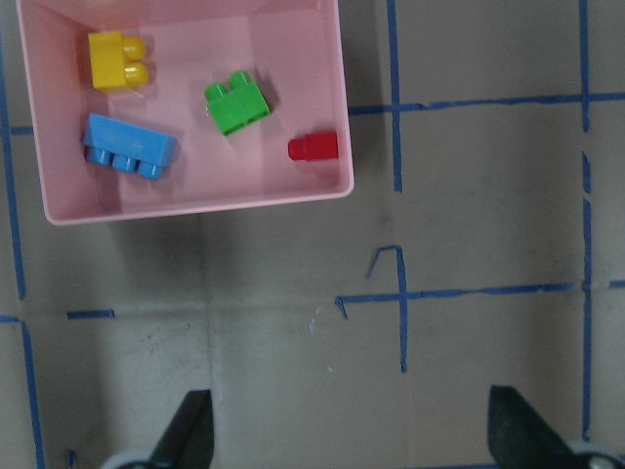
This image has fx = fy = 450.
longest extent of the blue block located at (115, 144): 99mm
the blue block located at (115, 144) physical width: 55mm
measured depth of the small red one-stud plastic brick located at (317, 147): 531mm
